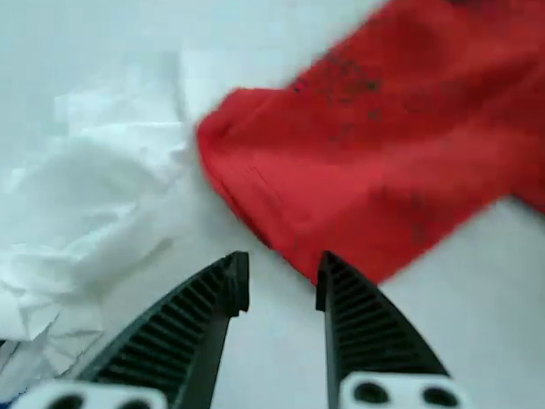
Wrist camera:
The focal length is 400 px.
What's the spatial distance between the crumpled white shirt located at 100,191 and the red shirt located at 384,154?
A. 0.278 metres
B. 0.482 metres
C. 0.160 metres
C.
How far does the camera sit from the red shirt located at 384,154?
A. 0.327 metres
B. 0.089 metres
C. 0.212 metres
D. 0.137 metres
C.
The surface at 37,155 and the crumpled white shirt located at 100,191: which one is nearer to the camera?
A. the surface at 37,155
B. the crumpled white shirt located at 100,191
B.
